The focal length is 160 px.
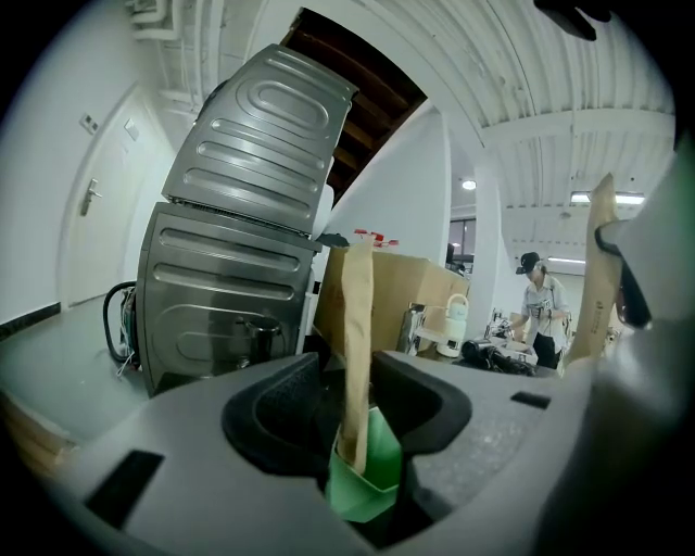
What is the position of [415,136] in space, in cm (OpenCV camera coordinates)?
(65.9, -134.7, 122.9)

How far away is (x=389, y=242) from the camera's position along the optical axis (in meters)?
0.681

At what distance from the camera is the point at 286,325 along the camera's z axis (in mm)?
506

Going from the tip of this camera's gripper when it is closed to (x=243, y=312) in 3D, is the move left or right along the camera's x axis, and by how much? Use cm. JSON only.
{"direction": "left", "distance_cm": 30.8}

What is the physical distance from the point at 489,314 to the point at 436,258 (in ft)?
3.102

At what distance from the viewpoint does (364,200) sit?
1735mm

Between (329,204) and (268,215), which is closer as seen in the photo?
(268,215)

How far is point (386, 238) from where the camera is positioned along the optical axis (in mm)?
1363

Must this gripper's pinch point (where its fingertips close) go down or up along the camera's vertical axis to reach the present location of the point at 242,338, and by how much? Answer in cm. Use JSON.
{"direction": "down", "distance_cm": 13.5}

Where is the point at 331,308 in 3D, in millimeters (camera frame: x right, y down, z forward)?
(-72, 159, 772)

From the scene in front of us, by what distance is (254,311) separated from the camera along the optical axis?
1.457 feet

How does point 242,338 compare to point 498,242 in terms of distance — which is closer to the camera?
point 242,338

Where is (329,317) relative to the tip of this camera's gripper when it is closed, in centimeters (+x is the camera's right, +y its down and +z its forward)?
(-9.2, 15.0, 66.6)

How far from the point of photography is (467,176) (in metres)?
2.521

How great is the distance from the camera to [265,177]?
1.361ft

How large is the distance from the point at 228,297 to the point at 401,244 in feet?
3.770

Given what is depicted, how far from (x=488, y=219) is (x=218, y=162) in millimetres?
2115

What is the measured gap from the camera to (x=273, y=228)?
0.460m

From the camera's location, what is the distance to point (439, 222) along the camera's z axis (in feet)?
3.217

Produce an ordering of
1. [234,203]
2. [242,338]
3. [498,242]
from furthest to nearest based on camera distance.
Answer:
[498,242] → [242,338] → [234,203]

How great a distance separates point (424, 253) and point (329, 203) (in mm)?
755

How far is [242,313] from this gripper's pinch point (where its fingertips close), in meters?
0.446

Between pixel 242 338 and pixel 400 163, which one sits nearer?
pixel 242 338

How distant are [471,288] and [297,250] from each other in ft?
5.603

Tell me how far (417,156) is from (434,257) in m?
0.958

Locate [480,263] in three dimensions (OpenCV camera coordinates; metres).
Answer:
(1.350, -0.125, 1.388)

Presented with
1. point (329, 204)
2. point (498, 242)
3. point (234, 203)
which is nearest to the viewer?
point (234, 203)
